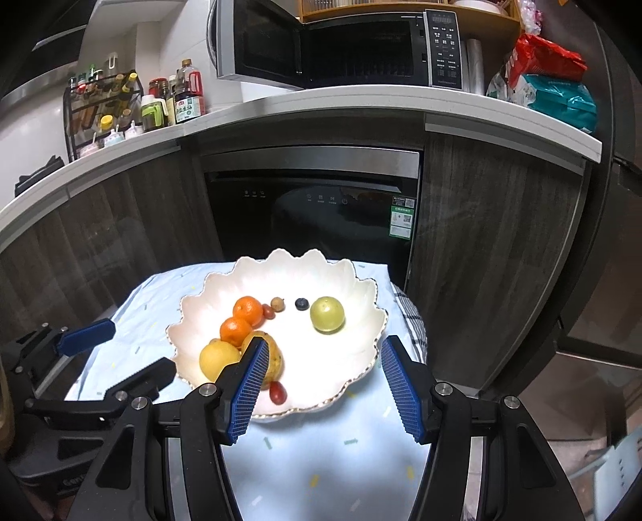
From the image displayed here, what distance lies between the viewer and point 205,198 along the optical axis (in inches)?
26.60

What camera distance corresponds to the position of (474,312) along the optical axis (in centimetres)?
48.4

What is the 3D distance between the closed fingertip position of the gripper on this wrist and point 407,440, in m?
0.180

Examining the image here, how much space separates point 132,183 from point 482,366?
106.2 cm

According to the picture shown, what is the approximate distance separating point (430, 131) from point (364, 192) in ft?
0.583

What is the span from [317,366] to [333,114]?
426mm

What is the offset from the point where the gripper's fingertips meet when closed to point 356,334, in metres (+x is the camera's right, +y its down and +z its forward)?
(0.041, 0.040, 0.190)

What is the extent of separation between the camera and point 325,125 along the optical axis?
0.409 m

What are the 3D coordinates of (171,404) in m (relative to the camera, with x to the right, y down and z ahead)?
(-0.057, 0.048, 0.070)

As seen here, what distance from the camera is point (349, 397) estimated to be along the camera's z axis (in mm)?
262

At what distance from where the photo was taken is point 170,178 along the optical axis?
1.861 ft

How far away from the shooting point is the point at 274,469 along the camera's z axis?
0.193m

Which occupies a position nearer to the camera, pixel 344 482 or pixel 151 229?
pixel 344 482

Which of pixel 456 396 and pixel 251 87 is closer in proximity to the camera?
pixel 456 396

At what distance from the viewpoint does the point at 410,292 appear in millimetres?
540

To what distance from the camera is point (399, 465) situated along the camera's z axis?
0.186 meters

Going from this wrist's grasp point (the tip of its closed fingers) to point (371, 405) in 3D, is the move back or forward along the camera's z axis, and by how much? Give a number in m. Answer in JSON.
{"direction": "forward", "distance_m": 0.120}

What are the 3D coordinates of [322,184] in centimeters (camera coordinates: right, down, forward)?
(-0.6, -19.1, 49.0)

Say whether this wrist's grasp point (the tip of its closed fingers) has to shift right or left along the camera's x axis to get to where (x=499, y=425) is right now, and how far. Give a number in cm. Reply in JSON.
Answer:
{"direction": "right", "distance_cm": 5.8}

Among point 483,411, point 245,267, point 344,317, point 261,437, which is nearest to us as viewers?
point 483,411

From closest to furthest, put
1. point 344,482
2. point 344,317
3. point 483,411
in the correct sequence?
point 483,411
point 344,482
point 344,317

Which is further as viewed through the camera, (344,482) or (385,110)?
(385,110)

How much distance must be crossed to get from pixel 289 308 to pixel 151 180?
0.533m

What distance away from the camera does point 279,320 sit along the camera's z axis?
36.8 centimetres

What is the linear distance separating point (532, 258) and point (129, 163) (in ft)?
3.077

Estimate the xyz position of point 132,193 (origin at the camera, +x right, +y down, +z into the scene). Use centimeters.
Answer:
(-50.0, -21.4, 47.0)

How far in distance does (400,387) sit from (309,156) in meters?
0.476
